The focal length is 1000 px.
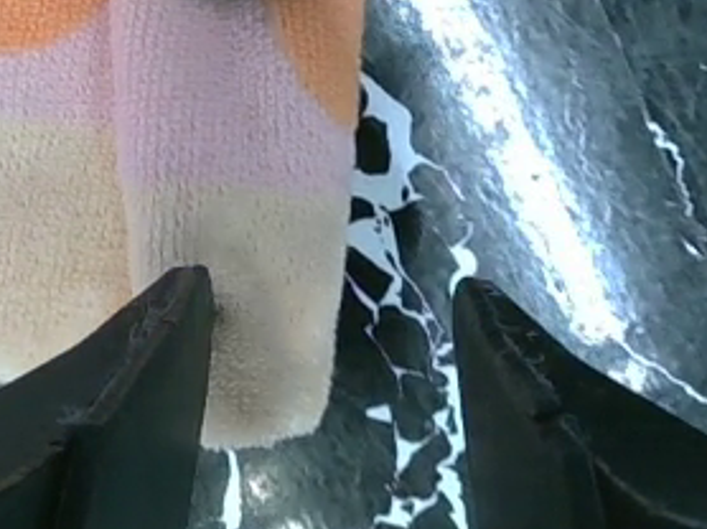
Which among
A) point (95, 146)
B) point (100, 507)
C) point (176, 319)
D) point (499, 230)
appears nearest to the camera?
point (100, 507)

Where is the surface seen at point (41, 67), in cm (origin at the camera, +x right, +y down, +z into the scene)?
(-4.8, -3.0, 15.0)

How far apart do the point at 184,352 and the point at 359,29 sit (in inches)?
2.41

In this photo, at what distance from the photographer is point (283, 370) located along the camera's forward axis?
167 mm

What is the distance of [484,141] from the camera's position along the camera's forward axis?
174 millimetres

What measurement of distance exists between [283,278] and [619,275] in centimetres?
6.3

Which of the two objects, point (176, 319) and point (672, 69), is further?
point (672, 69)

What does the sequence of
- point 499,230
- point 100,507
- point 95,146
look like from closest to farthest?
point 100,507, point 95,146, point 499,230

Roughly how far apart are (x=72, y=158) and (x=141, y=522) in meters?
0.068

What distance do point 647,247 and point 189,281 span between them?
0.282 feet

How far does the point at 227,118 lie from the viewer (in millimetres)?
153

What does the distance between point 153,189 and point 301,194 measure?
0.023m

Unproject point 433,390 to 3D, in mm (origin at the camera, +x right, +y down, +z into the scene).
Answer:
(15, 23, 187)

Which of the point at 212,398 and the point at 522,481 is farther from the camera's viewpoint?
the point at 212,398

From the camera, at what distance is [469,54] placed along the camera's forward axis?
6.68 inches

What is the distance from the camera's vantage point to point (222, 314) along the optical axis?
161 millimetres

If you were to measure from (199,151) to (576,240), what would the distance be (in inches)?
2.79

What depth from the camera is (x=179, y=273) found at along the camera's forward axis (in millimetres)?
146

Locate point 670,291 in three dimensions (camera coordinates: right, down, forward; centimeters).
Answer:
(5.8, 0.5, 18.4)

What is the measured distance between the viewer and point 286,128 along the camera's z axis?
0.510ft

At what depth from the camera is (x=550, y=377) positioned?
10.5cm

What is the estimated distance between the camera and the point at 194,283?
5.65 inches

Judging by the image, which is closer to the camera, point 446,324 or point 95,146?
point 95,146
